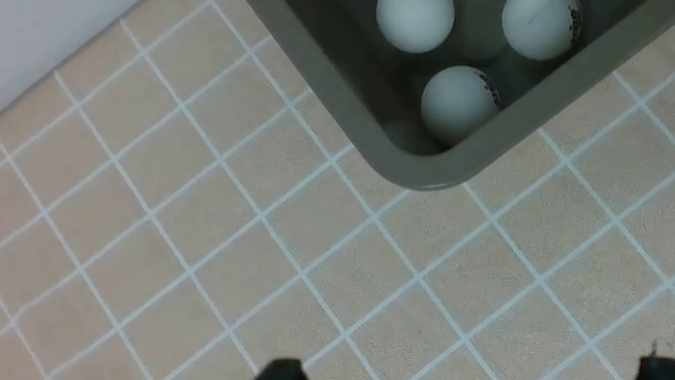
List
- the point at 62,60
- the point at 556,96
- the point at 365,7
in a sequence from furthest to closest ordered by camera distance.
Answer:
the point at 62,60 → the point at 365,7 → the point at 556,96

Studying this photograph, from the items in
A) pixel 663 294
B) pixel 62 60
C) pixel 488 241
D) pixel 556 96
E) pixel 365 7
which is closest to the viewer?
pixel 556 96

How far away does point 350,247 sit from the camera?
46.7 cm

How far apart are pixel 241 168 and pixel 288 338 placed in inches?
3.76

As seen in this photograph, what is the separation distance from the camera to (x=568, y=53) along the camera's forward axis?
0.451m

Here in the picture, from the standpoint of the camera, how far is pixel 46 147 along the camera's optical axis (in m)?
0.529

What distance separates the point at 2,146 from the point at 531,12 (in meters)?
0.306

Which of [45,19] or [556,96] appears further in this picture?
[45,19]

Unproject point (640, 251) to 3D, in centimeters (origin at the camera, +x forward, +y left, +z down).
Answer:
(42.5, -14.7, 3.0)

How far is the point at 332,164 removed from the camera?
480mm

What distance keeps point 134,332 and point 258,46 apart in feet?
0.549

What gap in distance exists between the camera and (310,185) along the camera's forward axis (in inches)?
18.92

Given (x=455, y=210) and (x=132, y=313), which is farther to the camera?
(x=132, y=313)

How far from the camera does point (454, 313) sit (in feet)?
1.461

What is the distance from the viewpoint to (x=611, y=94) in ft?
1.458

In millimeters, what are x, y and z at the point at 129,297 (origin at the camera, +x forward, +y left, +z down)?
(496, 109, 57)

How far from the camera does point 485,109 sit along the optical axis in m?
0.426

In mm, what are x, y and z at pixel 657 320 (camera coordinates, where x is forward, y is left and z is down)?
(417, -153, 63)

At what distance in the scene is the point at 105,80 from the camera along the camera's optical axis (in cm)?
52.8

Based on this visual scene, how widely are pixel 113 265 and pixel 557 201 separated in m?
0.240

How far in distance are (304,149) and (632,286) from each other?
0.607ft

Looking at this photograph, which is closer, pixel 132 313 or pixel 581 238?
pixel 581 238

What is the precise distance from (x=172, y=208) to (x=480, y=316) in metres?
0.177
